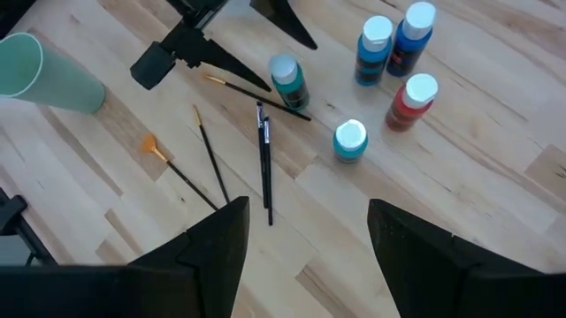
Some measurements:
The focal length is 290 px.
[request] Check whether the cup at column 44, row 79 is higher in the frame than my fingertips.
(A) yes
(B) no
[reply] (A) yes
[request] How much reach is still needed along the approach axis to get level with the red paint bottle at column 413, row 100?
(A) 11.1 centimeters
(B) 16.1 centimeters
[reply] (B) 16.1 centimeters
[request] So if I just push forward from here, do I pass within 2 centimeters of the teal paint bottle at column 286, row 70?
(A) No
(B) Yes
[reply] (A) No
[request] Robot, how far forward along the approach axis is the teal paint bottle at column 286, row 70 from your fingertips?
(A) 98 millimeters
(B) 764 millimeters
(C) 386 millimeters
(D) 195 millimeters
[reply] (D) 195 millimeters
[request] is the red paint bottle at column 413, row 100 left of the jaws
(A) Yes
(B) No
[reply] (B) No
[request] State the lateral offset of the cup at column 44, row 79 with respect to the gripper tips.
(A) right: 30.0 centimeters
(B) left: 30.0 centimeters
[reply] (B) left: 30.0 centimeters
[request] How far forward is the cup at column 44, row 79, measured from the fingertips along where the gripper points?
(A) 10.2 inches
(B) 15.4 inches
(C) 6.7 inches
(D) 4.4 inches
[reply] (A) 10.2 inches
